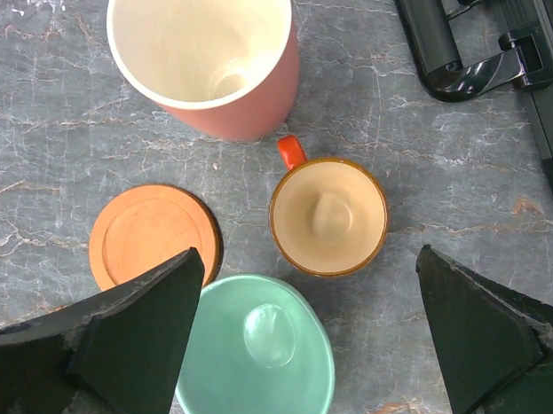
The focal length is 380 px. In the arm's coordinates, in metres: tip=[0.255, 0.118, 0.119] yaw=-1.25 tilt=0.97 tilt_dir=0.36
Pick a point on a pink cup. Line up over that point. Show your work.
Pink cup: pixel (206, 55)
Where the gripper would land: (315, 253)
Gap right in the image ≈ -0.070 m
Gap up in the image ≈ 0.125 m
Image right, in the arm's axes = (cos(yaw), sin(yaw)) = (cos(-1.25), sin(-1.25)) = (0.315, -0.949)
Image up, in the arm's axes = (-sin(yaw), cos(yaw)) = (0.949, 0.315)
Move = gap right × image right + gap up × image up = -0.070 × (0.315, -0.949) + 0.125 × (0.949, 0.315) = (0.097, 0.106) m
New position = tip + move = (0.255, 0.118) + (0.097, 0.106) = (0.352, 0.224) m
Distance to move = √(0.097² + 0.106²) = 0.144 m
Lined up before the move (within 0.02 m)? 0.144 ≥ 0.02, so no
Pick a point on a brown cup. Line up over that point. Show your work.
Brown cup: pixel (329, 208)
Where the gripper would land: (315, 253)
Gap right in the image ≈ 0.008 m
Gap up in the image ≈ 0.029 m
Image right, in the arm's axes = (cos(yaw), sin(yaw)) = (cos(-1.25), sin(-1.25)) = (0.315, -0.949)
Image up, in the arm's axes = (-sin(yaw), cos(yaw)) = (0.949, 0.315)
Move = gap right × image right + gap up × image up = 0.008 × (0.315, -0.949) + 0.029 × (0.949, 0.315) = (0.030, 0.002) m
New position = tip + move = (0.255, 0.118) + (0.030, 0.002) = (0.285, 0.120) m
Distance to move = √(0.030² + 0.002²) = 0.030 m
Lined up before the move (within 0.02 m)? 0.030 ≥ 0.02, so no
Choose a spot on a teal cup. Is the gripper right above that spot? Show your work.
Teal cup: pixel (256, 376)
Where the gripper would land: (315, 253)
Gap right in the image ≈ -0.040 m
Gap up in the image ≈ -0.079 m
Image right, in the arm's axes = (cos(yaw), sin(yaw)) = (cos(-1.25), sin(-1.25)) = (0.315, -0.949)
Image up, in the arm's axes = (-sin(yaw), cos(yaw)) = (0.949, 0.315)
Move = gap right × image right + gap up × image up = -0.040 × (0.315, -0.949) + (-0.079) × (0.949, 0.315) = (-0.088, 0.013) m
New position = tip + move = (0.255, 0.118) + (-0.088, 0.013) = (0.167, 0.131) m
Distance to move = √((-0.088)² + 0.013²) = 0.089 m
Lined up (within 0.02 m)? 0.089 ≥ 0.02, so no
